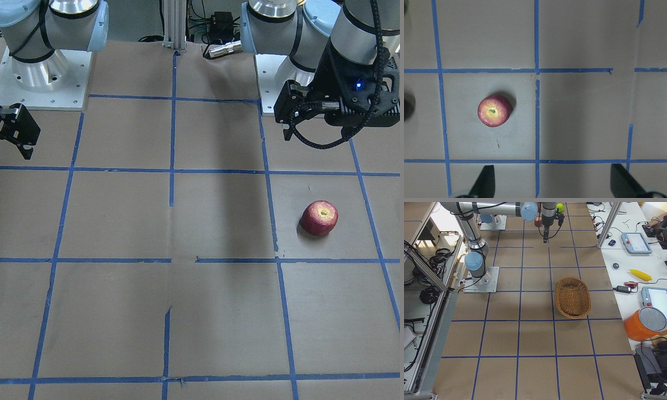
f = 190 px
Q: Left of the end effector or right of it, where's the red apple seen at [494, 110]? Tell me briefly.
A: Relative to the end effector, the red apple seen at [494, 110] falls on the left.
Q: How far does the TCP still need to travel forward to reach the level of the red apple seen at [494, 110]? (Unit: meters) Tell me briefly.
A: The axial distance from the jaws to the red apple seen at [494, 110] is 0.261 m.
